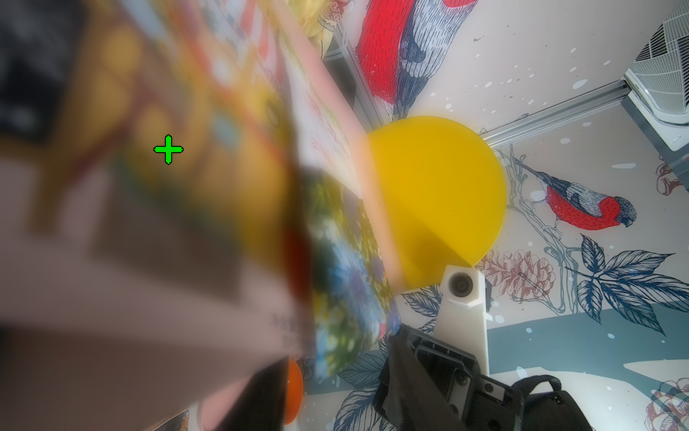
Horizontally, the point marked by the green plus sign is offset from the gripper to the left.
